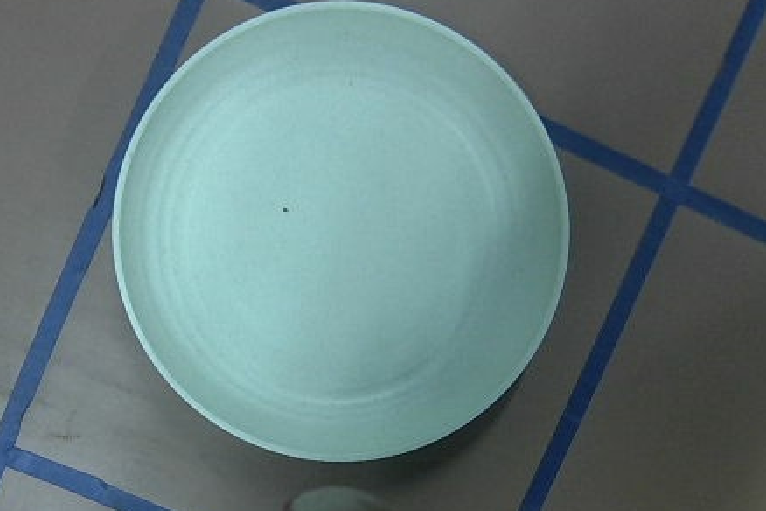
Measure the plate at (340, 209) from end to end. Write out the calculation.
Real size ~ 19.8 cm
Edge pixels: (341, 2), (341, 461)
Apparent size = 461 - 2 = 459 px
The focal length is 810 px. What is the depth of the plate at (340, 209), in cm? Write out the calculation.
Distance = focal length * real size / apparent size = 810 * 19.8 / 459 = 34.9 cm
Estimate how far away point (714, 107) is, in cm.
37.8
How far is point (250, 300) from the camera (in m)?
0.372
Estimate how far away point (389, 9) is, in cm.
34.5
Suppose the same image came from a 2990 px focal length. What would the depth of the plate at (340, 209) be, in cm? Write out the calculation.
Distance = focal length * real size / apparent size = 2990 * 19.8 / 459 = 129.0 cm
